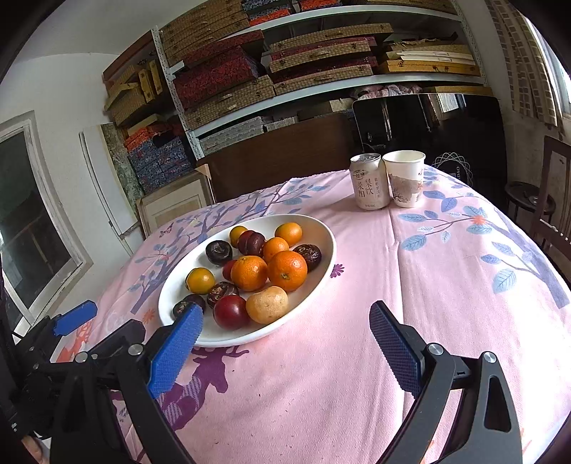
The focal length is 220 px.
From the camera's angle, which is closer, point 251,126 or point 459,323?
point 459,323

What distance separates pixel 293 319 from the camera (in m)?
0.225

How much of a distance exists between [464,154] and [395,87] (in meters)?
0.521

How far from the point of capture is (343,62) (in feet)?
2.765

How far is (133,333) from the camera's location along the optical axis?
0.111 m

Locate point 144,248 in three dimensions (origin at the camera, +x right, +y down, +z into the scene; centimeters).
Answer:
(-43.1, 1.5, 56.4)

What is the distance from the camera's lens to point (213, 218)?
55.9 cm

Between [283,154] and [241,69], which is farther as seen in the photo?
[283,154]

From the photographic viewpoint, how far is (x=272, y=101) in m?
0.976

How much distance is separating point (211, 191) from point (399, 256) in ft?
3.736

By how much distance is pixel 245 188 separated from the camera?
3.970 ft

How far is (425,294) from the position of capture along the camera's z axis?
7.31 inches

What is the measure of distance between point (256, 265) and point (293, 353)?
0.112 m

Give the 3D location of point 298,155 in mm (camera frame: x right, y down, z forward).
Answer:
(58, -462, 1088)

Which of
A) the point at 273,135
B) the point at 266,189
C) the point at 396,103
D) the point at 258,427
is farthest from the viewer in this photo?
the point at 273,135

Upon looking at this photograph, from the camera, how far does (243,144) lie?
3.624 feet

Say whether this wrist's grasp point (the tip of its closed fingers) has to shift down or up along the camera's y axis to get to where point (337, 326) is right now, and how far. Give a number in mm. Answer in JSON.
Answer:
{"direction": "down", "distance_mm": 44}

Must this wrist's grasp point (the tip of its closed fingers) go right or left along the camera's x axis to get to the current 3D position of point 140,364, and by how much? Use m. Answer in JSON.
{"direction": "left", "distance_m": 0.053}

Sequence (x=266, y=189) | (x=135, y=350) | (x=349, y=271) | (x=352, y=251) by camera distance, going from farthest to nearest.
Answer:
(x=266, y=189) > (x=352, y=251) > (x=349, y=271) > (x=135, y=350)

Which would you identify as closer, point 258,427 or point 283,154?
point 258,427

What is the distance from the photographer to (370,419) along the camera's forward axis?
11.3 cm

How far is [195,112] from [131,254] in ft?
3.422

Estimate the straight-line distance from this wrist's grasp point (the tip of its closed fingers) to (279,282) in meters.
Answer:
0.103

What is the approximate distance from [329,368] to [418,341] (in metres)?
0.124

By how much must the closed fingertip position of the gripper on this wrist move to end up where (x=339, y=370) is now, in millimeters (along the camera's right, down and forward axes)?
(43, 72, 31)

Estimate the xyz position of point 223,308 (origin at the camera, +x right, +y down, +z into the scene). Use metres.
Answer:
(-0.064, 0.066, 0.208)

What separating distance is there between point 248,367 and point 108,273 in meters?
1.408
